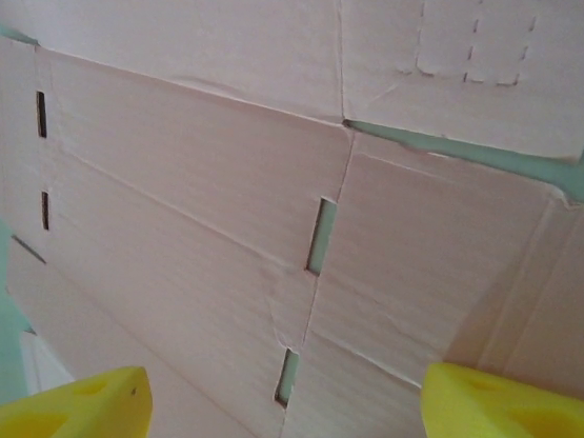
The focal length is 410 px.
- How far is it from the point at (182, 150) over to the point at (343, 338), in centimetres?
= 7.5
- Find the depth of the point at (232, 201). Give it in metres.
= 0.122
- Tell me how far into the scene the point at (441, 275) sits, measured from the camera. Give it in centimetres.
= 8.8
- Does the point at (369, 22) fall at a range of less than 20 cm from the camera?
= Yes
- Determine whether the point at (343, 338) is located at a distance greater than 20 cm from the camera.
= No
